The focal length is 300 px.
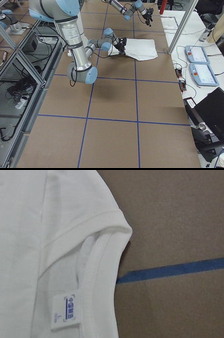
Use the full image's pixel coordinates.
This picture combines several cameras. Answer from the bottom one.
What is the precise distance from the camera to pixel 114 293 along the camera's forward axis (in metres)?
0.25

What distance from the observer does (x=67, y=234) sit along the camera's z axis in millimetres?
277

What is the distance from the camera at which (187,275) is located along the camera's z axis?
0.833 ft

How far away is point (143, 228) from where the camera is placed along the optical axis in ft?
0.93

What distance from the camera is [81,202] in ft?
0.99

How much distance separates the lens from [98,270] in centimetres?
25.2

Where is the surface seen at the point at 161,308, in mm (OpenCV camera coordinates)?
(39, 42, 240)

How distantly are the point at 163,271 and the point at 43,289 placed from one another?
101 millimetres

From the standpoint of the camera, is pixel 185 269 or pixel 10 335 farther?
pixel 185 269

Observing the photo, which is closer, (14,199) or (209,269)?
(209,269)

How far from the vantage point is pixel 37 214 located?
29.5cm

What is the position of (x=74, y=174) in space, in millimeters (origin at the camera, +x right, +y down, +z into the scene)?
(-41, -86, 328)

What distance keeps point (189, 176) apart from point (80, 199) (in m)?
0.11

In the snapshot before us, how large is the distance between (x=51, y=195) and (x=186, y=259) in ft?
0.49

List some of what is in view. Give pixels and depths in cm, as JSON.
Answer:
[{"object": "neck rib", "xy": [100, 329], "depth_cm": 22.3}]

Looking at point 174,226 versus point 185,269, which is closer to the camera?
point 185,269

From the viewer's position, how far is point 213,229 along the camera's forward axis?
27.7 centimetres

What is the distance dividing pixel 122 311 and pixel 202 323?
6.0 cm
